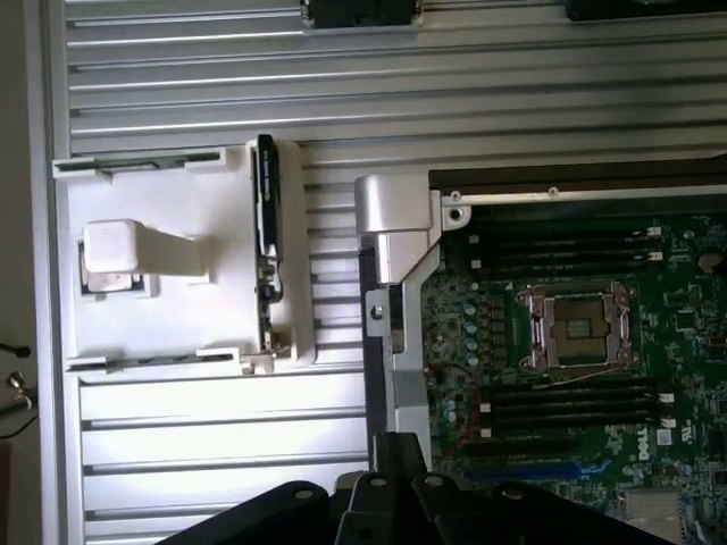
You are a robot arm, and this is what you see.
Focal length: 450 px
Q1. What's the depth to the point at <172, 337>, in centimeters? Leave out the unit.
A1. 38.6

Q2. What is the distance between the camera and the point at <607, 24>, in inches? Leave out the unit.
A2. 15.7

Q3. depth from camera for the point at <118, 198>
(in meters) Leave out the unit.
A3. 0.389

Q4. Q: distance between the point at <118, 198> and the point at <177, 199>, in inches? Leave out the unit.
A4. 2.1

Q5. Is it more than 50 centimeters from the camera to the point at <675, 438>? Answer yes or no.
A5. No

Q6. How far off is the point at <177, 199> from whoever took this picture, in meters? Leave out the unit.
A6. 0.388

